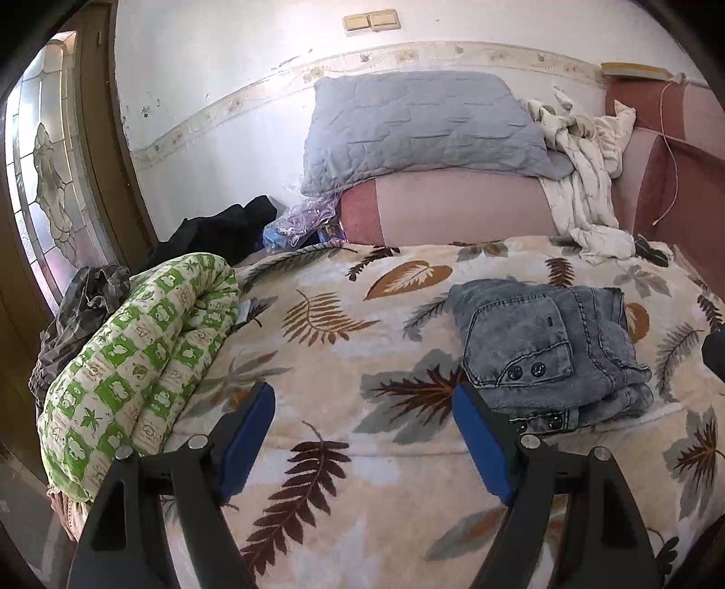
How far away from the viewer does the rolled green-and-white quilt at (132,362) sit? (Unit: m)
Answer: 0.244 metres.
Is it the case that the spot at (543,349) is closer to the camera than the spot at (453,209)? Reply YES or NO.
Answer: YES.
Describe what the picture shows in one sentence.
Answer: A two-fingered gripper is held over a bed with a leaf-patterned cover, on which lie a folded denim garment, a bundled green-and-white quilt and a grey quilted pillow at the back.
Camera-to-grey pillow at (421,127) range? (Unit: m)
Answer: 0.496 metres.
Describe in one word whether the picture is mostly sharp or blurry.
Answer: Sharp
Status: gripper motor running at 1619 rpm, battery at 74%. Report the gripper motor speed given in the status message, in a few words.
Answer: 1619 rpm
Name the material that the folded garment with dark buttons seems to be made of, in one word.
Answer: Denim
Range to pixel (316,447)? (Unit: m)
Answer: 0.254 metres.
